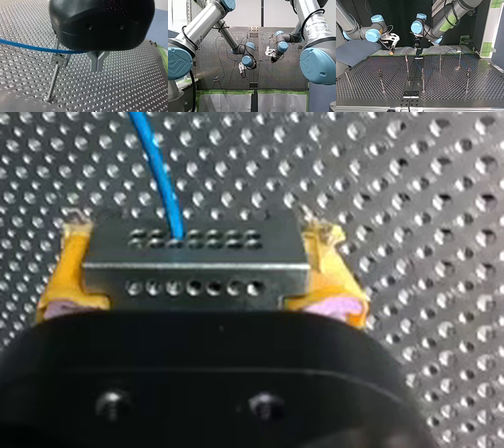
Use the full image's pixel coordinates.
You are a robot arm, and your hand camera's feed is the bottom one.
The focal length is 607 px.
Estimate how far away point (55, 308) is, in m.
0.11
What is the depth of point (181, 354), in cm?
8.1
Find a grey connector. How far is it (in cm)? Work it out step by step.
Pixel: (192, 270)
Edges: (82, 266), (305, 258)
Apparent size = √((305 − 82)² + (266 − 258)²) = 223 px
True size ≈ 4.2 cm
Distance = focal length × true size ÷ apparent size = 607 × 4.2 ÷ 223 = 11.4 cm
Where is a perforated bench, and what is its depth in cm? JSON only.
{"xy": [425, 113], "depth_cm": 29.8}
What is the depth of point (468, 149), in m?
0.30
